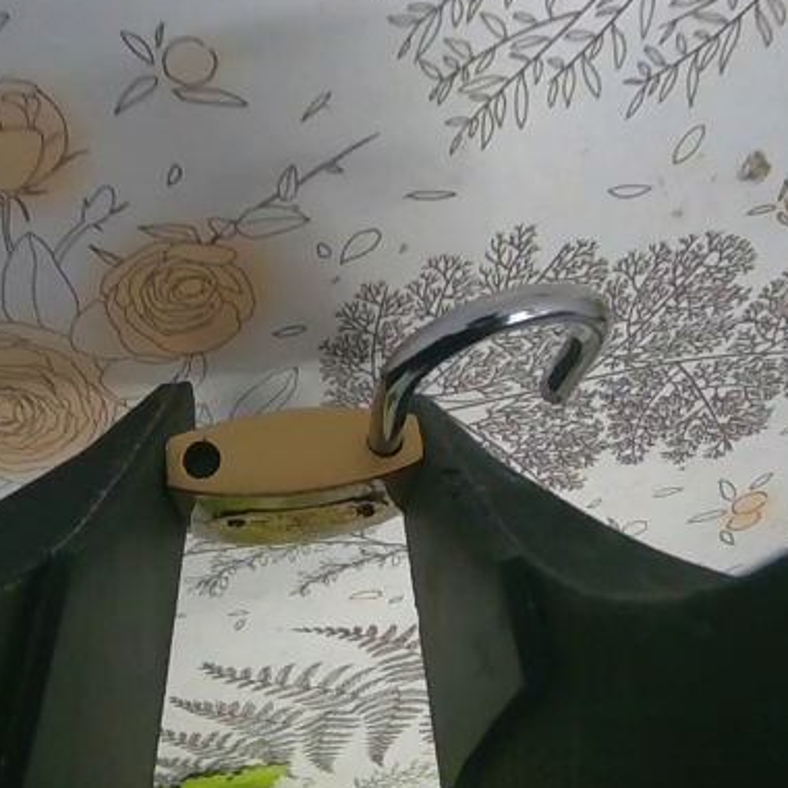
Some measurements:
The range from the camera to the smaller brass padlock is 0.12 metres.
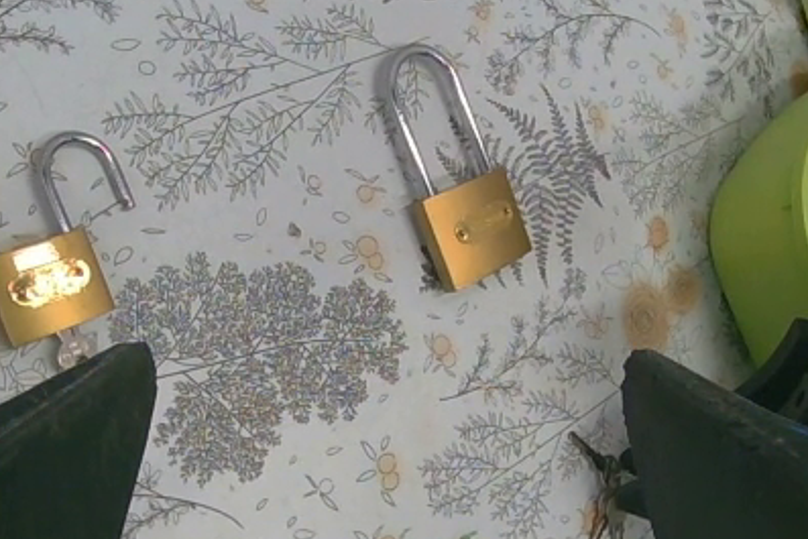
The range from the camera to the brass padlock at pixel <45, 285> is 0.27 metres.
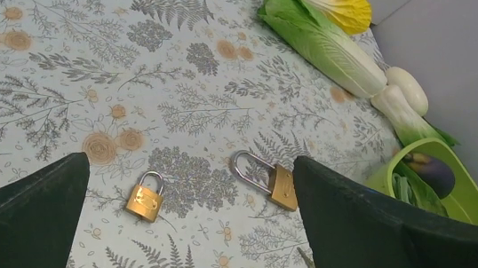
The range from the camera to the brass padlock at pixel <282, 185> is 0.49 metres.
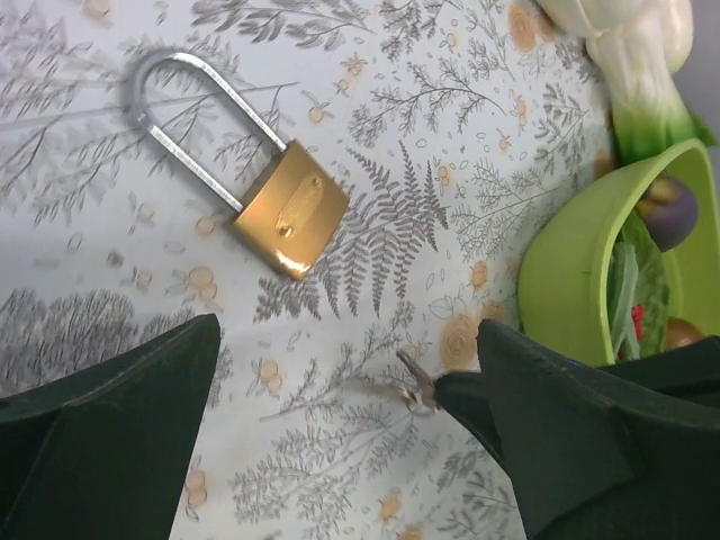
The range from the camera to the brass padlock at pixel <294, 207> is 0.21 metres.
